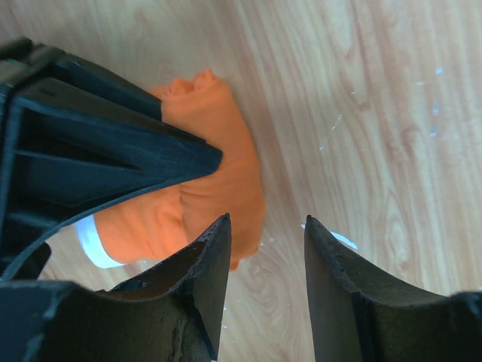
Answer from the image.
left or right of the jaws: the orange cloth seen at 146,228 Left.
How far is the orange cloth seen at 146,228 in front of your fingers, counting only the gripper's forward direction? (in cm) 2.0 cm.
